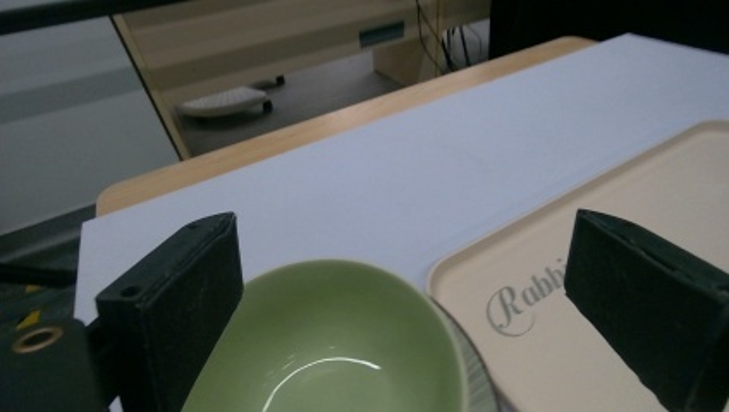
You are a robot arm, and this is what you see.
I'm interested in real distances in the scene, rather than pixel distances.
Q: Distance, the point at x=468, y=76 to the point at x=275, y=206? Tell me briefly.
A: About 38.3 cm, straight-line.
Q: Which sits in front relative to the camera, the point at x=315, y=292 or the point at x=499, y=179? Tell me briefly.
A: The point at x=315, y=292 sits closer.
Q: Does the camera see the point at x=468, y=76 at a greater distance than the point at x=136, y=193?
A: yes
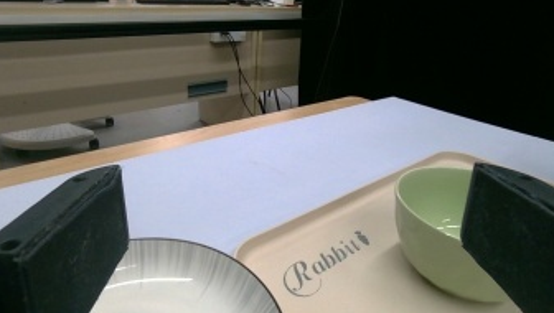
Q: Distance, the point at x=238, y=254 to the point at x=548, y=116? Tell me briefly.
A: About 101.5 cm, straight-line.
Q: Which sits in front relative to the camera, the point at x=548, y=116 or the point at x=444, y=292? Tell me briefly.
A: The point at x=444, y=292 sits closer.
Q: Does the camera see the point at x=551, y=292 at a greater distance than the point at x=304, y=20?
A: no
